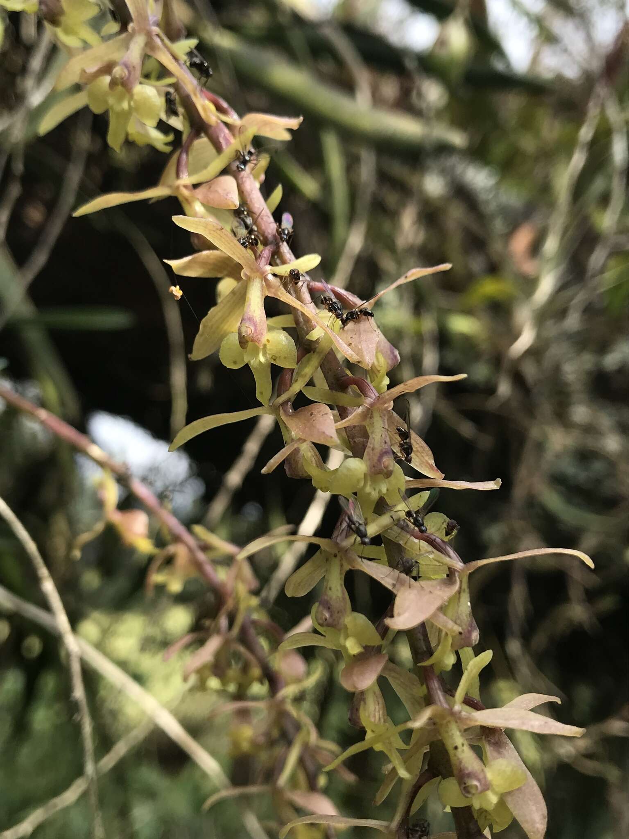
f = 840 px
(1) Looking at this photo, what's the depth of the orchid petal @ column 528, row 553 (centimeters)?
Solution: 9.8 centimetres.
